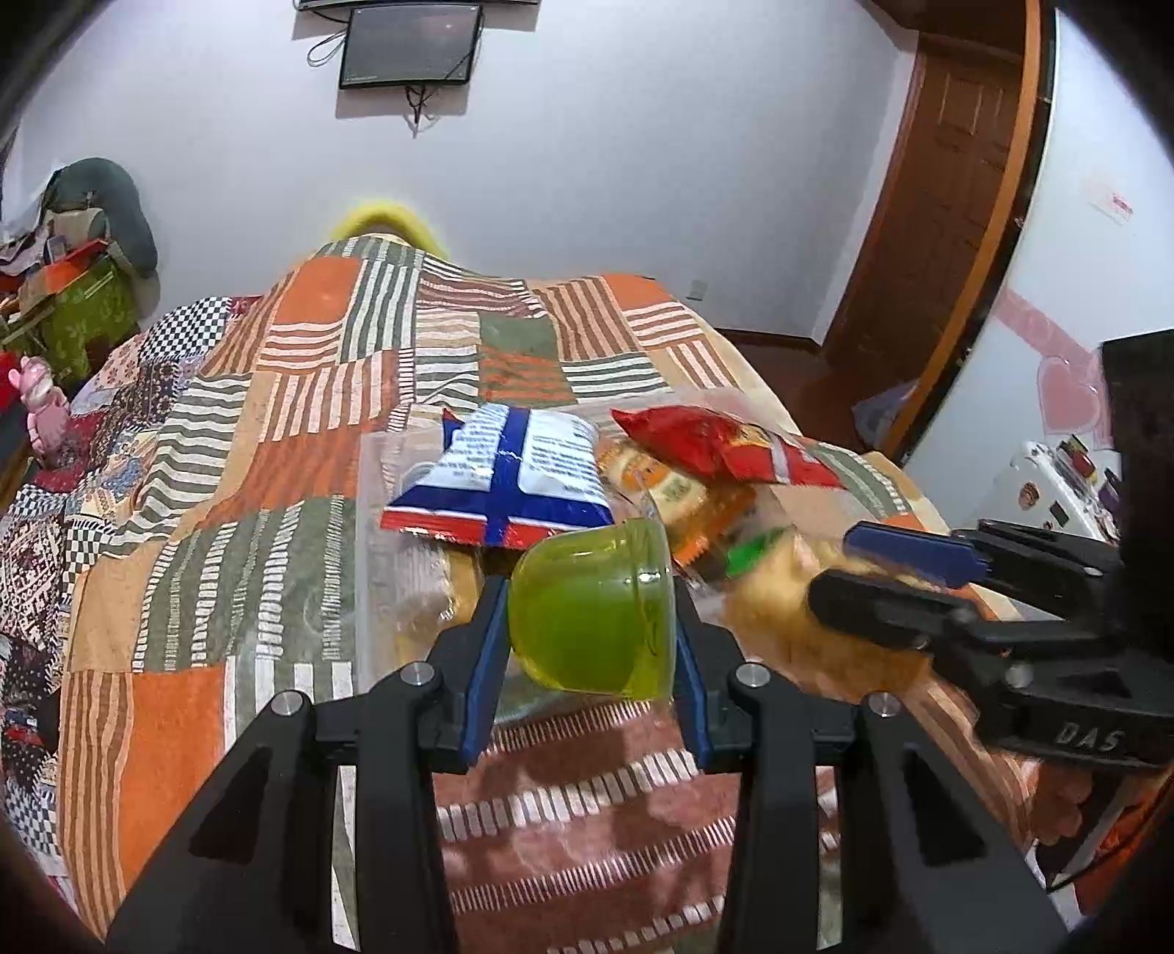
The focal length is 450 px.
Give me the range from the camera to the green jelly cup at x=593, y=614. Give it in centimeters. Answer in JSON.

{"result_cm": 9.8}

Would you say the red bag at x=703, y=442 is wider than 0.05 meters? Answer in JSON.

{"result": false}

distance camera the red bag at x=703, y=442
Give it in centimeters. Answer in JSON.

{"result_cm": 22.3}

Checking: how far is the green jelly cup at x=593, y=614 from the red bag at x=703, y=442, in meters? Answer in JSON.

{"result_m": 0.146}

